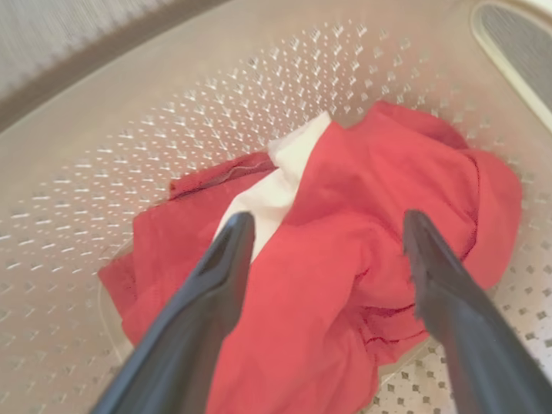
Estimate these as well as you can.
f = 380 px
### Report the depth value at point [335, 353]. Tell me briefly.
The distance between the lens and point [335, 353] is 7.8in.

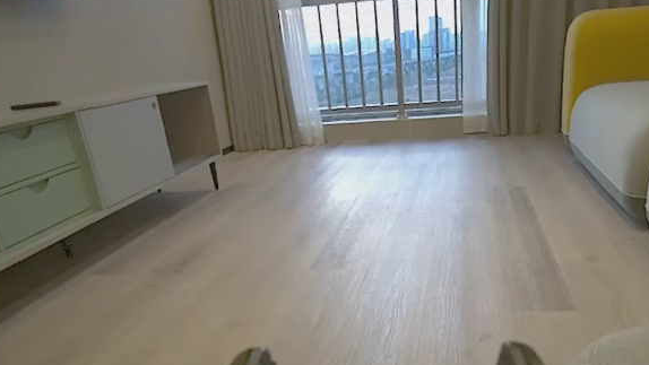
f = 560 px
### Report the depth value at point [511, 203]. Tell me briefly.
The distance between the lens and point [511, 203] is 79.7in.

